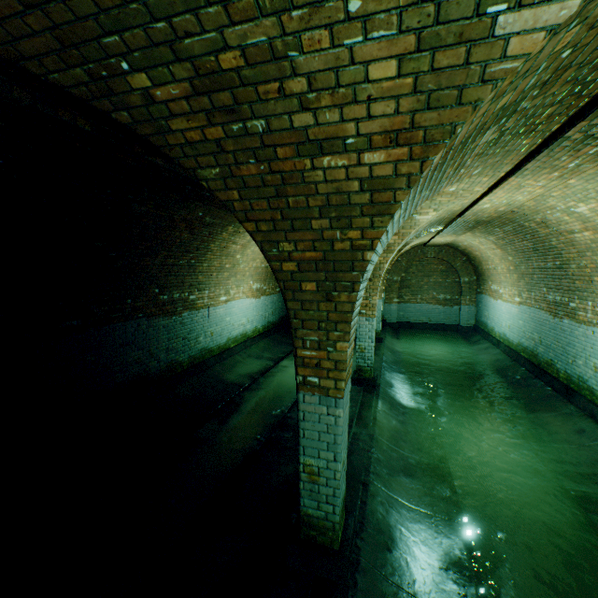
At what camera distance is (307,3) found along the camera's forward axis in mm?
1342

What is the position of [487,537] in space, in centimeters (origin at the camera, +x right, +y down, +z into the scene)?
(247, 313, 392)

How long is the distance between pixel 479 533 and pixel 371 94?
17.2 ft

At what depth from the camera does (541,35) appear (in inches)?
51.9

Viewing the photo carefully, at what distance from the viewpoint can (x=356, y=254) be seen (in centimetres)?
241

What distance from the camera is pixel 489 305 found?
13.4m

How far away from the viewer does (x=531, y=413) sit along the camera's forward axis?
701 cm

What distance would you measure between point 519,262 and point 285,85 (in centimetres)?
1056

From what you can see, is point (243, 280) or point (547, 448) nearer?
point (547, 448)

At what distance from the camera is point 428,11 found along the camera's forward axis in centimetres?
131

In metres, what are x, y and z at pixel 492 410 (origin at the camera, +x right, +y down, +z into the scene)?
(4.86, 2.80, 7.50)

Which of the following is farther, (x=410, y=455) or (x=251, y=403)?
(x=251, y=403)

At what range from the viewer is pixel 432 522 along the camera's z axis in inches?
156

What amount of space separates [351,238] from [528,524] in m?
4.86

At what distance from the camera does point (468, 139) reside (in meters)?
2.13

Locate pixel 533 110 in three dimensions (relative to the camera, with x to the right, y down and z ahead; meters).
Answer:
(1.82, -1.46, 2.32)

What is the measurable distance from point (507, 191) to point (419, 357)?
8.52 meters

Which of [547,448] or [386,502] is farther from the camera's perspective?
[547,448]

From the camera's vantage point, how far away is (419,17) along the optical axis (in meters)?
1.33

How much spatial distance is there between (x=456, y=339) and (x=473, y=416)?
323 inches

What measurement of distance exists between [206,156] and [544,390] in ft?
31.6

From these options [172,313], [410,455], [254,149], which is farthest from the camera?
[172,313]

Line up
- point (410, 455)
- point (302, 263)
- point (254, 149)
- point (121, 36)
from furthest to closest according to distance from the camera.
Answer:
1. point (410, 455)
2. point (302, 263)
3. point (254, 149)
4. point (121, 36)
